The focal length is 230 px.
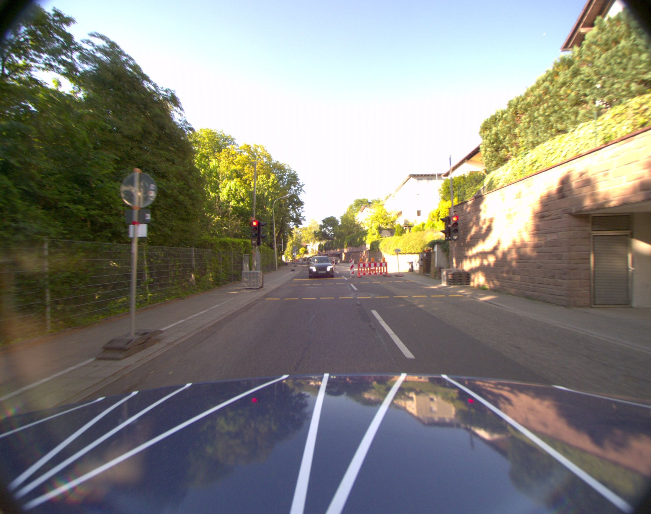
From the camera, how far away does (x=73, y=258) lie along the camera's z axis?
4.99 m

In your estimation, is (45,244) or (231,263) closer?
(45,244)

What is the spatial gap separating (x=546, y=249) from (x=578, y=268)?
821 mm

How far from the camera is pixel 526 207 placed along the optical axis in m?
7.17

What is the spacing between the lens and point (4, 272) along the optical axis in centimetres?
394

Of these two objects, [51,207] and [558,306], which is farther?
[558,306]

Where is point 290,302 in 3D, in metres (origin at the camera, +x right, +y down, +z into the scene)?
(-1.34, 1.61, 8.48)

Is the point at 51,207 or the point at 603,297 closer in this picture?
the point at 51,207

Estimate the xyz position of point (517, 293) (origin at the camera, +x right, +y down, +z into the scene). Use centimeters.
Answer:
(636, 114, 765)

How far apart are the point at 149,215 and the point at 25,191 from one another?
3.58 meters

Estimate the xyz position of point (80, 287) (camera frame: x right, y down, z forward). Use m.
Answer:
(-5.41, 0.61, 5.02)

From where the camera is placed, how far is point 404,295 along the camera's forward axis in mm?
9228

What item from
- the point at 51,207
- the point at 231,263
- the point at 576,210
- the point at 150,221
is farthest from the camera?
the point at 231,263

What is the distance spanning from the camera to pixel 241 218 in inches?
936

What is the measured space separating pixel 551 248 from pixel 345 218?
48.5m

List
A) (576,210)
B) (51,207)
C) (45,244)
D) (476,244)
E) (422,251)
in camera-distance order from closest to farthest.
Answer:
(45,244), (51,207), (576,210), (476,244), (422,251)

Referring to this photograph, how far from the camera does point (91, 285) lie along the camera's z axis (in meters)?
5.69

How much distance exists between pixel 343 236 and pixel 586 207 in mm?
60107

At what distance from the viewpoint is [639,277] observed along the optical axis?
232 inches

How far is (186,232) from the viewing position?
29.8 ft

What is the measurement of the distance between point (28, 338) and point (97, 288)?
169 centimetres

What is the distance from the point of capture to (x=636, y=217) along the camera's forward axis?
19.2 ft

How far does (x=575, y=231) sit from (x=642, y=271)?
1.95 meters
